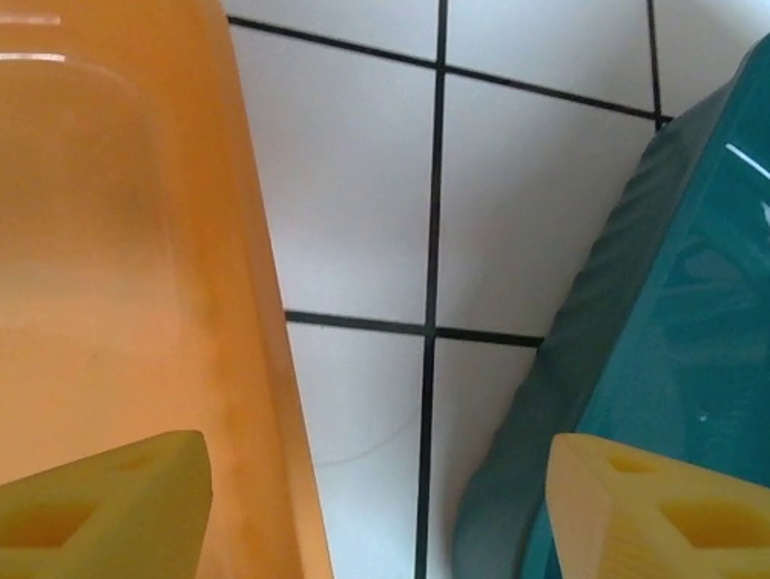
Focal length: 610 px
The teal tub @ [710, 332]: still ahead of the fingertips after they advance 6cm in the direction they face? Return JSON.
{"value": true}
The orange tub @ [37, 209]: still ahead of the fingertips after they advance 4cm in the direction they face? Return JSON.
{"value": true}
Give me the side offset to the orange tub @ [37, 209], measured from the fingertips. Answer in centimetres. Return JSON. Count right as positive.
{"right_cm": -9.8}
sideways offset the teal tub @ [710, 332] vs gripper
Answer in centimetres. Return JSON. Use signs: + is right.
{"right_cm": 13.0}
